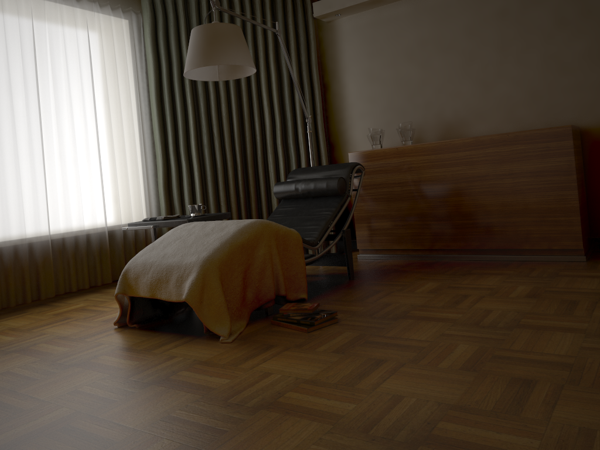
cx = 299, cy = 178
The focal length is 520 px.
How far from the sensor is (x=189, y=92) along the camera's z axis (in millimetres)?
4491

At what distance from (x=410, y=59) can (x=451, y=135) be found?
751 millimetres

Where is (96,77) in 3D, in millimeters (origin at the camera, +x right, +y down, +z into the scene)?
(-1625, -807, 4143)

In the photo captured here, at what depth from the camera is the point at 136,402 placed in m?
1.76

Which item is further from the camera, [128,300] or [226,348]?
[128,300]

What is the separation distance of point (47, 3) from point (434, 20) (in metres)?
3.03

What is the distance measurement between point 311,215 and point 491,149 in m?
1.37

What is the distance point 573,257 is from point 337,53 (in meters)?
2.65

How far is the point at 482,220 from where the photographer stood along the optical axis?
373cm

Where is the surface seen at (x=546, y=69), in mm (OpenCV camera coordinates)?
(1831, -808, 3837)

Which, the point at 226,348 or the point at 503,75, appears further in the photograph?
the point at 503,75

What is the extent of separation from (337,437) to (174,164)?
3395mm

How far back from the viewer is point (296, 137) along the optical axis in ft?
15.6

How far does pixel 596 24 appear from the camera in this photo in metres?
3.64

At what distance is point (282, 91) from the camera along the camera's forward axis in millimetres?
4723

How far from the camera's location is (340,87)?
4.84m

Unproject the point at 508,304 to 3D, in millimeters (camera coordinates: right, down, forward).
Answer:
(1025, 618, 2539)

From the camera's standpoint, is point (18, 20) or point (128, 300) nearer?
point (128, 300)

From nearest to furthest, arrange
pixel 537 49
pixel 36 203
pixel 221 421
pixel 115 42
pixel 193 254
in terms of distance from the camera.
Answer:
pixel 221 421
pixel 193 254
pixel 36 203
pixel 537 49
pixel 115 42

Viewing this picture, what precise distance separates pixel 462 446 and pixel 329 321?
120cm

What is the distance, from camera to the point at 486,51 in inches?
161

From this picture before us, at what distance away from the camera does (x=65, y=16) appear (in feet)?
13.1

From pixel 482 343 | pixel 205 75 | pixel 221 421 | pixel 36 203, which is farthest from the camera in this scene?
pixel 36 203
